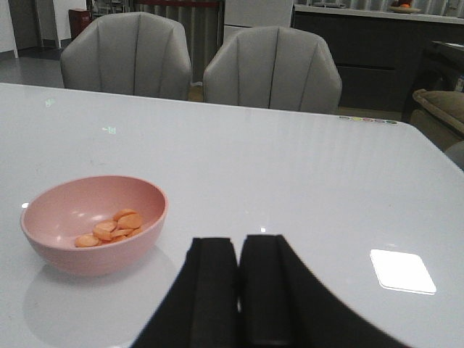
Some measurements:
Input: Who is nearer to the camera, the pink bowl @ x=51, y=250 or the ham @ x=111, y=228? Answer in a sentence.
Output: Of the two, the pink bowl @ x=51, y=250 and the ham @ x=111, y=228, the one nearest the camera is the pink bowl.
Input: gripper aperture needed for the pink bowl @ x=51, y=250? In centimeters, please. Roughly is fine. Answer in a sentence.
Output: To grasp the pink bowl @ x=51, y=250, the gripper must open about 12 cm.
